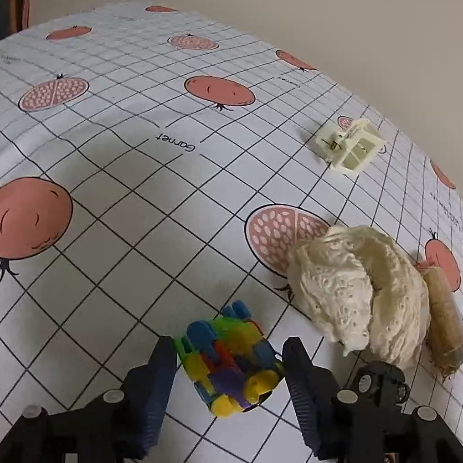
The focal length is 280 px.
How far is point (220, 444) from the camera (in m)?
0.116
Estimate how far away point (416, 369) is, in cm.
16.4
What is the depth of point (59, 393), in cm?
10.5
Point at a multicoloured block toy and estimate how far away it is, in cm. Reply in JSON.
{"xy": [232, 365], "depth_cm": 10.5}
